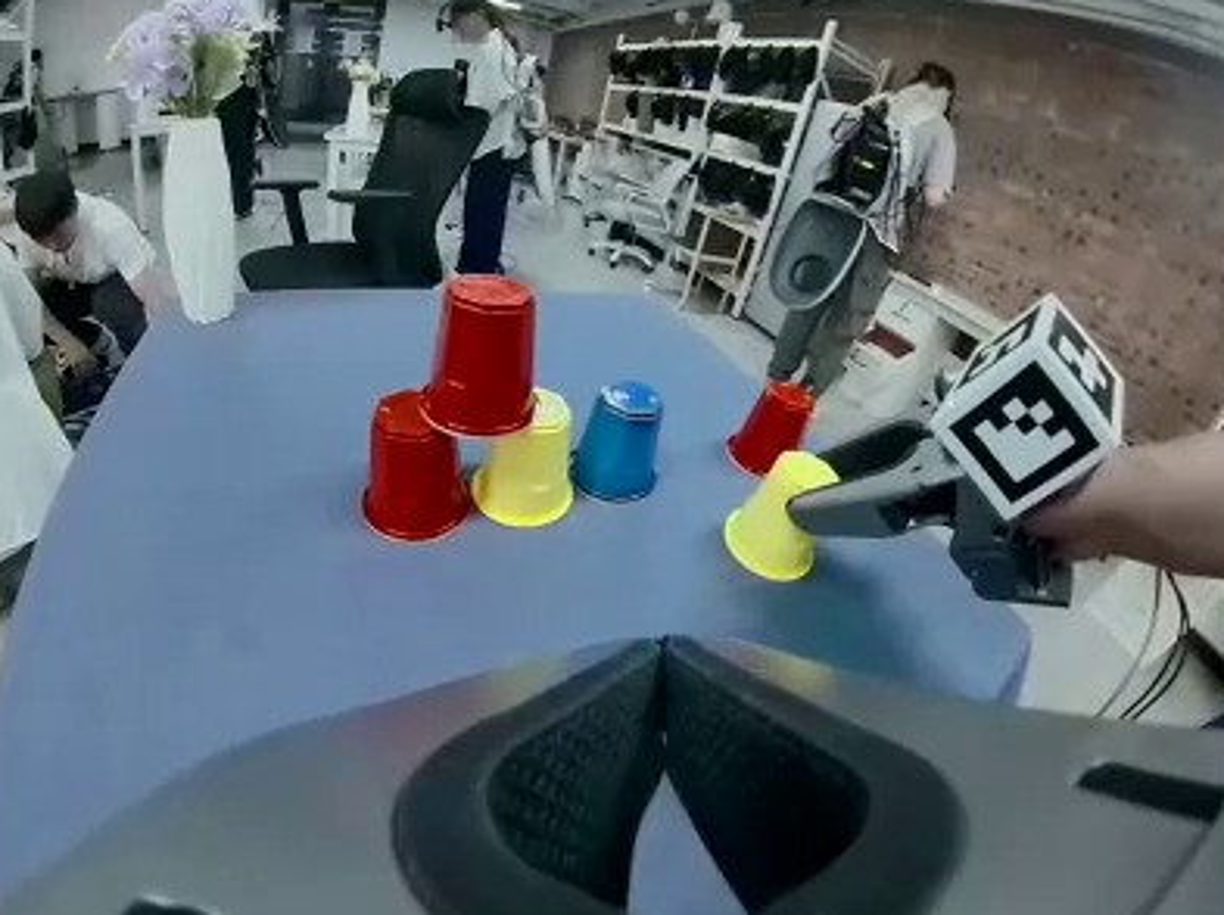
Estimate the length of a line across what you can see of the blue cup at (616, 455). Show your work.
Physical span ~ 9.3 cm
Endpoints: (612, 500), (623, 380)
Span in pixels = sqrt((623 - 612)**2 + (500 - 380)**2) = 121 px
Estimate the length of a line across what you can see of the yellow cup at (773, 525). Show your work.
Physical span ~ 9.4 cm
Endpoints: (760, 574), (795, 451)
Span in pixels = sqrt((795 - 760)**2 + (574 - 451)**2) = 128 px
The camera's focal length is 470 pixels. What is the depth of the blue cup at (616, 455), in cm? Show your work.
Depth = focal length * physical span / span in pixels = 470 * 9.3 / 121 = 36.1 cm
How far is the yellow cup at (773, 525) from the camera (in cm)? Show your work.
Depth = focal length * physical span / span in pixels = 470 * 9.4 / 128 = 34.5 cm
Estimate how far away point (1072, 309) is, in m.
1.955
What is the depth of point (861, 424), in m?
2.350
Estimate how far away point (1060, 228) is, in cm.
194.3
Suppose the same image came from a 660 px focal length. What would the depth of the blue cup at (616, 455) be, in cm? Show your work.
Depth = focal length * physical span / span in pixels = 660 * 9.3 / 121 = 50.7 cm
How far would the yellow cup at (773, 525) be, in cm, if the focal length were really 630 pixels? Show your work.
Depth = focal length * physical span / span in pixels = 630 * 9.4 / 128 = 46.3 cm
